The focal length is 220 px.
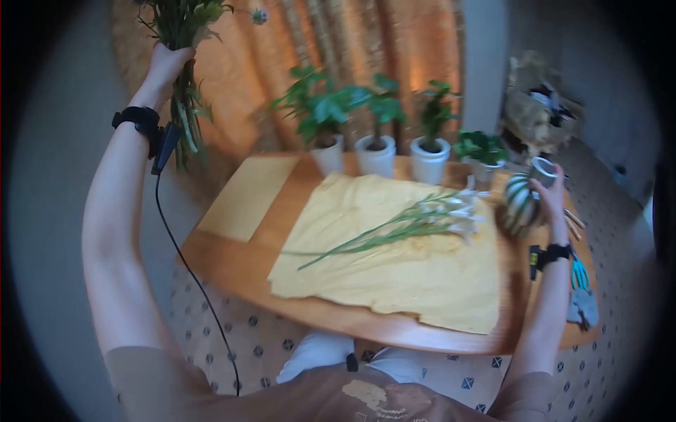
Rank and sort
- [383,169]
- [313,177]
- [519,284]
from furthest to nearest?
1. [313,177]
2. [383,169]
3. [519,284]

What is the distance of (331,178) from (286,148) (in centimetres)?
62.7

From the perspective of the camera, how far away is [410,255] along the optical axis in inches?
18.12

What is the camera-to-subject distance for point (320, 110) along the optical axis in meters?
0.441

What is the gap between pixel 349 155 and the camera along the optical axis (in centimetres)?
67.7

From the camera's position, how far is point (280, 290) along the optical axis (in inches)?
18.00

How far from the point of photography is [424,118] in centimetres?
48.9

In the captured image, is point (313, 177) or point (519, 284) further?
point (313, 177)

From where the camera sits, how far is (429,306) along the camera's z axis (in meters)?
0.371

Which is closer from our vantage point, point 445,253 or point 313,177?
point 445,253

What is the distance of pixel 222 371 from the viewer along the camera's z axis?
3.114 ft

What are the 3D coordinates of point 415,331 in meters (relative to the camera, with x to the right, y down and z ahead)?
(0.140, 0.220, 0.346)

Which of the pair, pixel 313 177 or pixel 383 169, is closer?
pixel 383 169

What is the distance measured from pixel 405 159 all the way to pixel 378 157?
0.103m

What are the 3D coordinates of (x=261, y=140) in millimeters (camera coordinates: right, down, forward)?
(-413, -385, 1035)

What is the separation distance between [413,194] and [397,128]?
826 millimetres

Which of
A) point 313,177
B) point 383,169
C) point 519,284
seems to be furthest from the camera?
point 313,177

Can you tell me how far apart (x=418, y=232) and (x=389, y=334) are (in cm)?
24.5

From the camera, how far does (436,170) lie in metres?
0.563

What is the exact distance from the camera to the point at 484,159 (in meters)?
0.475

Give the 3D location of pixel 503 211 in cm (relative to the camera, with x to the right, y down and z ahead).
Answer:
(46.4, -0.8, 48.9)

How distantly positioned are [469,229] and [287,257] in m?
0.446

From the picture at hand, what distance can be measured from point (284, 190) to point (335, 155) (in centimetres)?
21.0
